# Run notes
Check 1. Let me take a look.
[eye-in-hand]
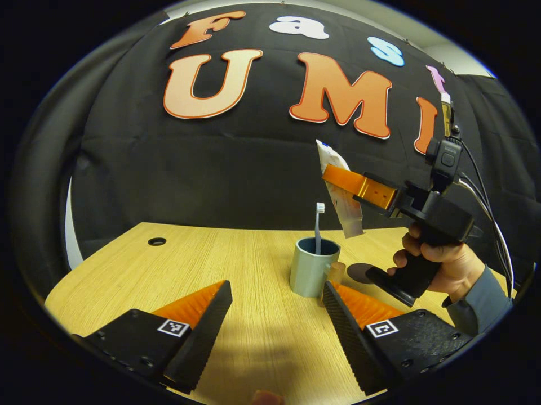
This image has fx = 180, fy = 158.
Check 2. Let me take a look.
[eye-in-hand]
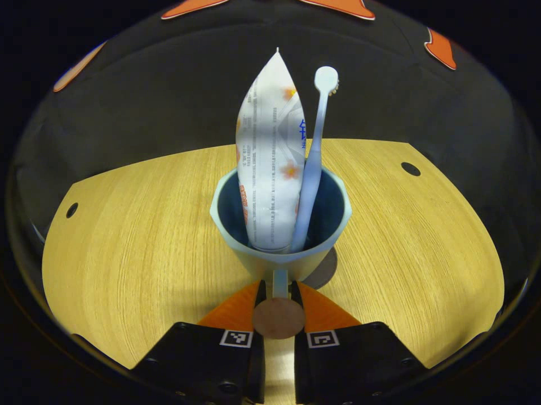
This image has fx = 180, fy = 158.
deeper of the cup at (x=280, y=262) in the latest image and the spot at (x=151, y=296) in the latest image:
the spot at (x=151, y=296) in the latest image
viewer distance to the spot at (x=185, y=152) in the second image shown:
34.9cm
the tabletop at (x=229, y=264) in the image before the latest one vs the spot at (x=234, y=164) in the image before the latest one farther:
the spot at (x=234, y=164) in the image before the latest one
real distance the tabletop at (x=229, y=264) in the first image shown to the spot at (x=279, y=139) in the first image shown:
40.0cm
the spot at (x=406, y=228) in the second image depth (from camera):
20.8cm
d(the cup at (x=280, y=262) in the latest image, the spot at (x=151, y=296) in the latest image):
17.6cm
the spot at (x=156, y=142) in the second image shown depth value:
30.8cm
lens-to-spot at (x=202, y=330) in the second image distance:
5.9cm
